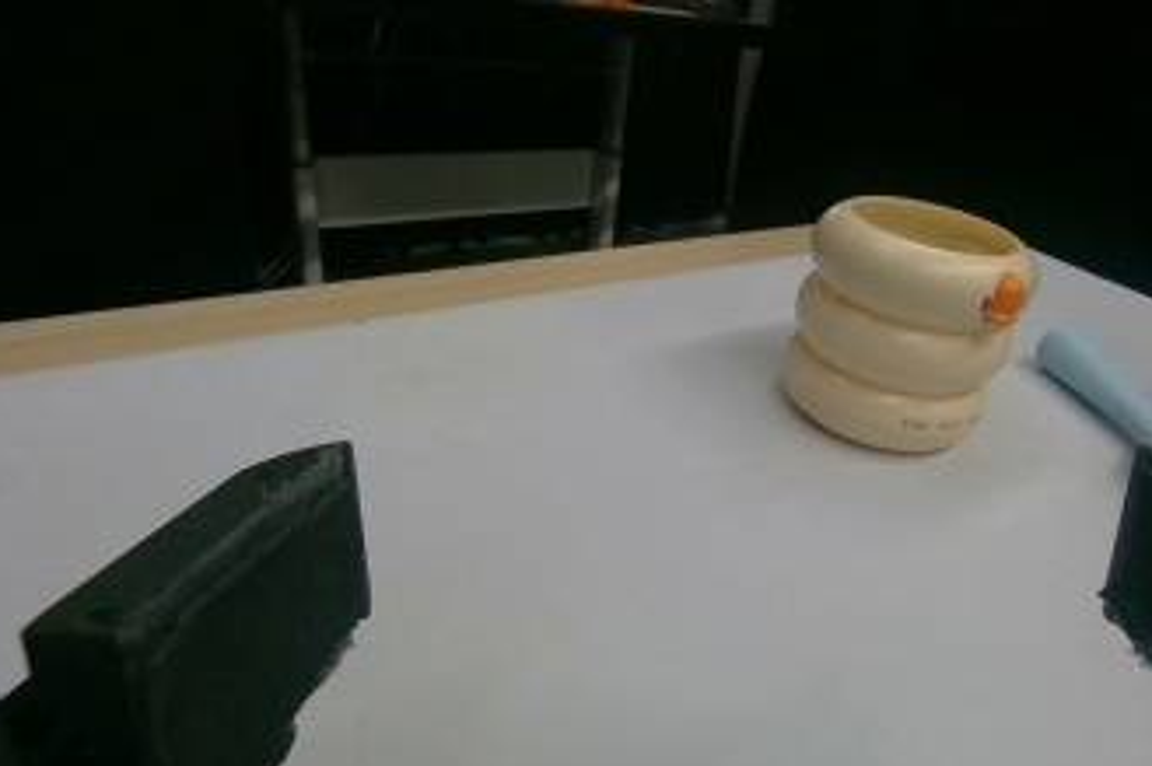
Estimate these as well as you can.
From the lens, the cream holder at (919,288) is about 0.313 meters away.
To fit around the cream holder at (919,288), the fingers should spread 0.092 meters.
